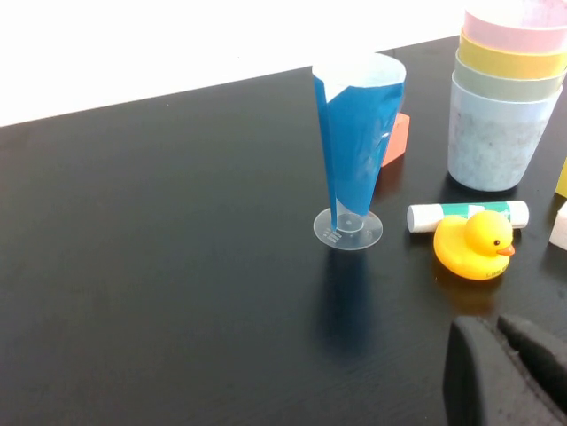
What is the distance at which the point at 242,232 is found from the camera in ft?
1.331

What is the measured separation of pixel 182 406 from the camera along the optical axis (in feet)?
0.935

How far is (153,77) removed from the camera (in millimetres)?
611

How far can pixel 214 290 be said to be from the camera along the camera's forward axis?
355mm

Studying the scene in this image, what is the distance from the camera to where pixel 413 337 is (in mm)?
323

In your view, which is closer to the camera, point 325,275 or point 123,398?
point 123,398

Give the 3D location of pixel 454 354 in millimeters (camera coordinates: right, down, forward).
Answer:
(32, 26, 104)

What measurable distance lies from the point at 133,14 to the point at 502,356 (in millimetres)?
561

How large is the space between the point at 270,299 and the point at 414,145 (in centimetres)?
24.7

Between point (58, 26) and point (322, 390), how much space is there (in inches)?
17.52

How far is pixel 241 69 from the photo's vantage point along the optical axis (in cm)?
65.8

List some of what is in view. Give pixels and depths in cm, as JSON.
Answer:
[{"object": "light blue cup", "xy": [492, 143], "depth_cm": 41.3}, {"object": "pink cup", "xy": [518, 27], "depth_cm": 38.9}]

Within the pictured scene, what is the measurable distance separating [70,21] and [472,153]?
40.3 centimetres

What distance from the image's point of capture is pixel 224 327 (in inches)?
12.95

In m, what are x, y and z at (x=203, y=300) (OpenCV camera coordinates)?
(-0.053, 0.052, 0.349)

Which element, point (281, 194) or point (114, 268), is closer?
point (114, 268)

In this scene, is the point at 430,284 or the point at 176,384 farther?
the point at 430,284

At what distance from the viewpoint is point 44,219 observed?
421mm
